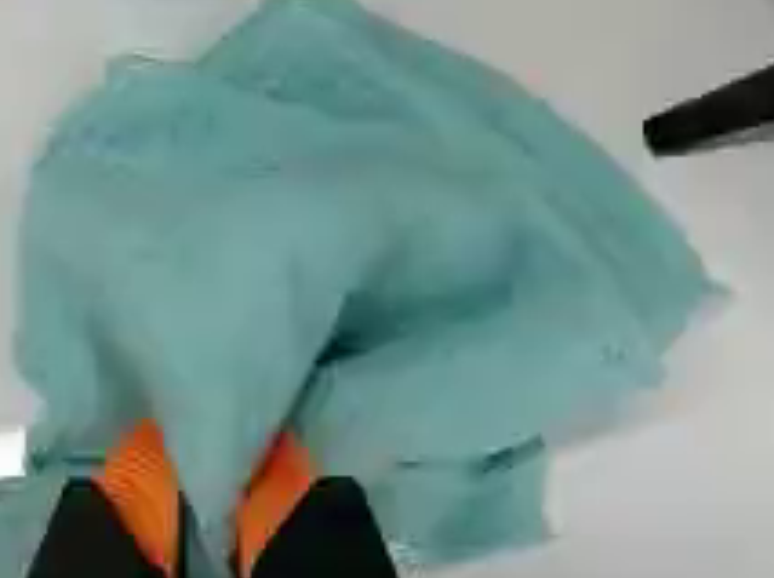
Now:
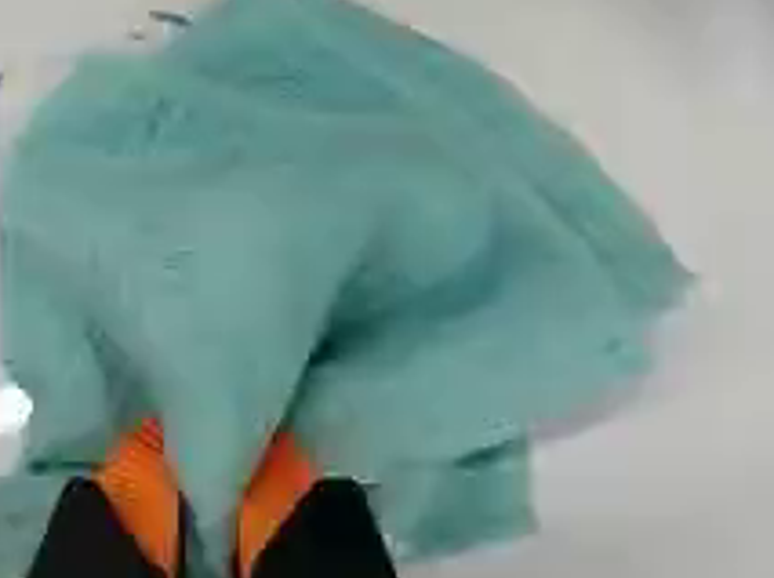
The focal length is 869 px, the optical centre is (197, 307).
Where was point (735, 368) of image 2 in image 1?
out of view
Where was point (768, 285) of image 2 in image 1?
out of view
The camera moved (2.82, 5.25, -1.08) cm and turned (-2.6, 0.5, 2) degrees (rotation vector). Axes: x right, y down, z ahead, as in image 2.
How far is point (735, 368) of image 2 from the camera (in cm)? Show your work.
In image 1: out of view, so can't triangulate
Estimated depth: about 21.9 cm
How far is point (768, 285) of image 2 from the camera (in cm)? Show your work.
In image 1: out of view, so can't triangulate
Estimated depth: about 22.4 cm
